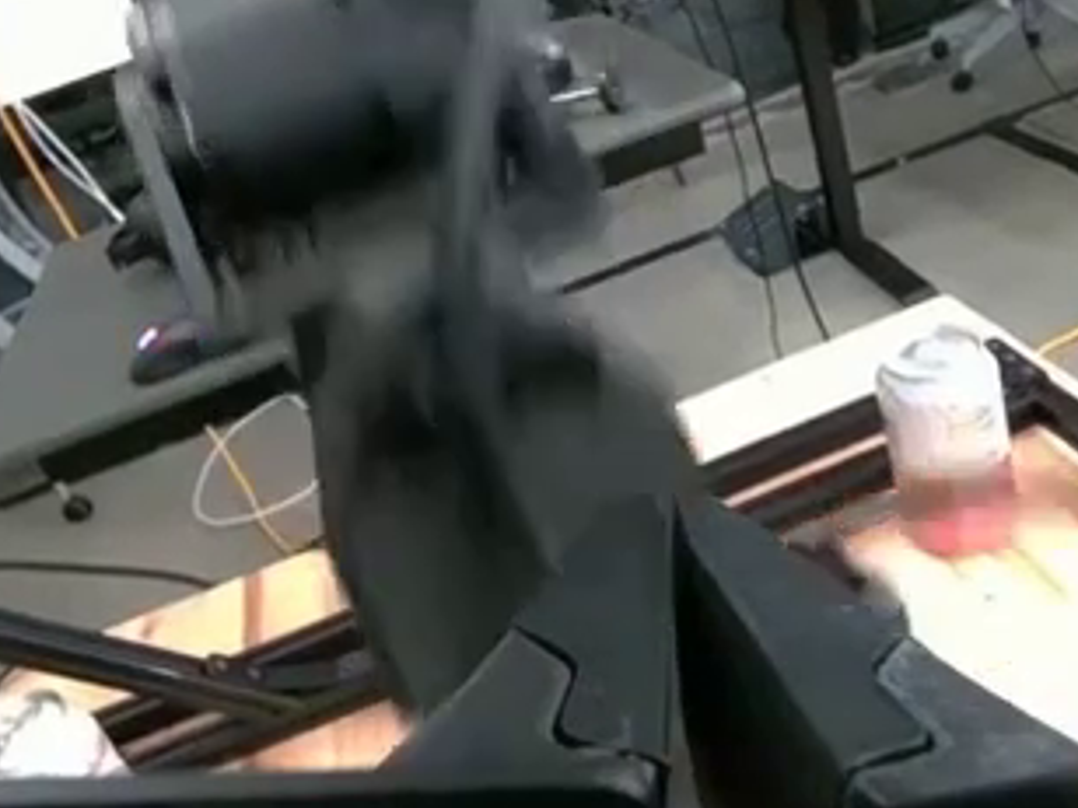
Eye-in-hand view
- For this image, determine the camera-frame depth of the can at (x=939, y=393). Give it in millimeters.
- Looking through the camera, the can at (x=939, y=393) is about 606 mm away.
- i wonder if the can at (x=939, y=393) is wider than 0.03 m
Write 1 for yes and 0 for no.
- 1
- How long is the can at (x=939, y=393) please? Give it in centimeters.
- A ruler laid along the can at (x=939, y=393) would read about 12.8 cm.
